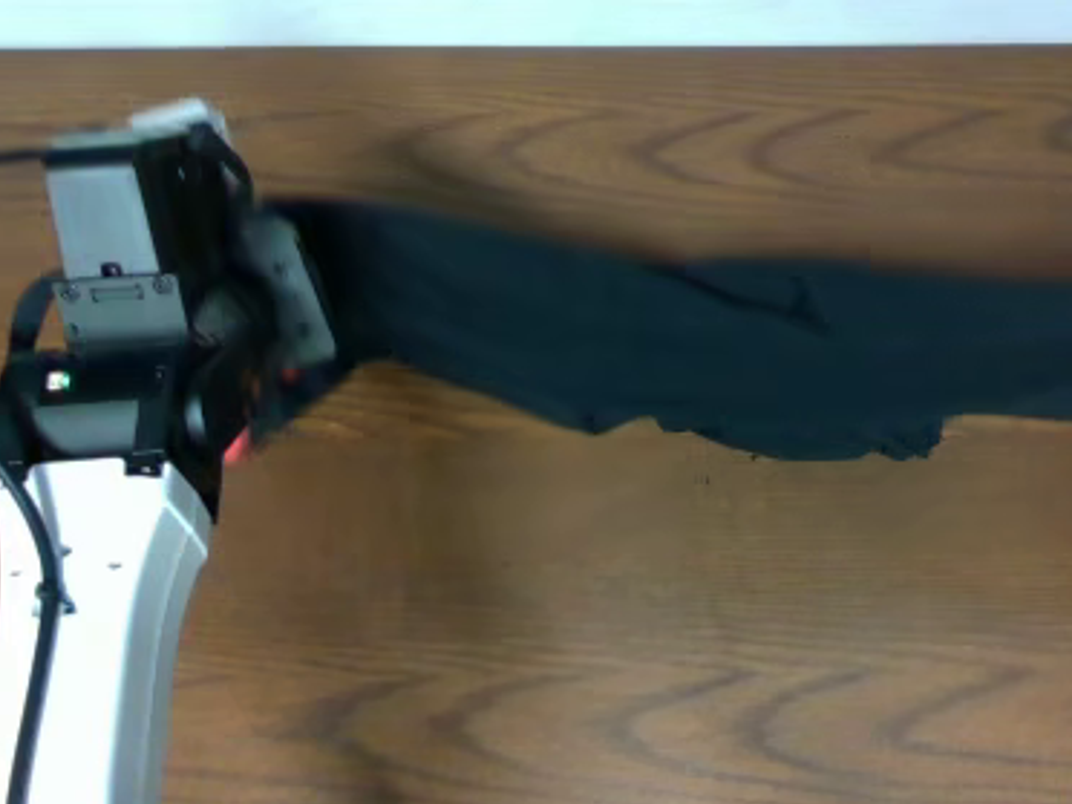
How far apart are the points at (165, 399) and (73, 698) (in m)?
0.118
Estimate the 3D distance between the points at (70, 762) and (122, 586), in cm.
6.4
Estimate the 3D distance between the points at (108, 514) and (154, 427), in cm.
3.7
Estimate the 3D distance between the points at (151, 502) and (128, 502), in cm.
0.8
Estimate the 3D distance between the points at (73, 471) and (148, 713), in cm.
9.3
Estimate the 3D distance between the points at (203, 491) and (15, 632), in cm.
9.3
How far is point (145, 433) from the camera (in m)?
0.483
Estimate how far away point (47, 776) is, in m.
0.424
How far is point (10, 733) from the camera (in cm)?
43.1
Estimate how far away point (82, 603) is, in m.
0.452
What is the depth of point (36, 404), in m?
0.491
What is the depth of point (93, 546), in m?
0.463
